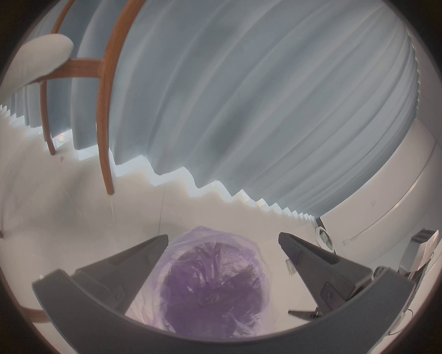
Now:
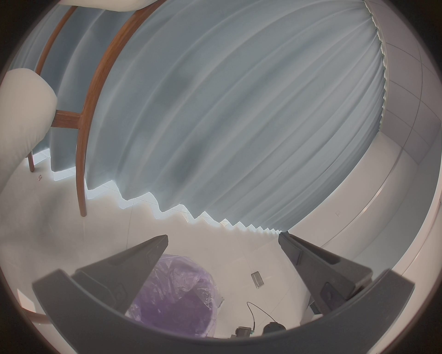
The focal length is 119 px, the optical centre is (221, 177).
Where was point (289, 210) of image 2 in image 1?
[328, 194]
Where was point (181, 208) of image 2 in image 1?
[217, 185]
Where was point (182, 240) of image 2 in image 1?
[219, 220]
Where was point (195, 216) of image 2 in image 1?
[232, 194]
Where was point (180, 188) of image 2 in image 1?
[220, 161]
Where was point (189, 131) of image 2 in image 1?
[231, 93]
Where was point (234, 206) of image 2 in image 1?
[275, 185]
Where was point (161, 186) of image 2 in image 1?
[197, 159]
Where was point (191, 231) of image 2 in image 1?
[228, 210]
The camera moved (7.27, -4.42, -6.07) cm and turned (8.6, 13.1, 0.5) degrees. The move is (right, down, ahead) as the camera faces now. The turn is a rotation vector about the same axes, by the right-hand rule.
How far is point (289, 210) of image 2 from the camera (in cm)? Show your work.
Match in image 1: (328, 194)
Lens distortion: too large to triangulate
Estimated depth ≈ 111.0 cm
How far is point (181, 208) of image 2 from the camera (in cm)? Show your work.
Match in image 1: (217, 185)
Lens distortion: small
With the camera's turn undone = (217, 185) rotated by (-8.6, -13.1, -0.5) degrees = (189, 204)
Disparity in x = 189 - 181 = 8 px, too small to triangulate
Estimated depth ≈ 71.4 cm
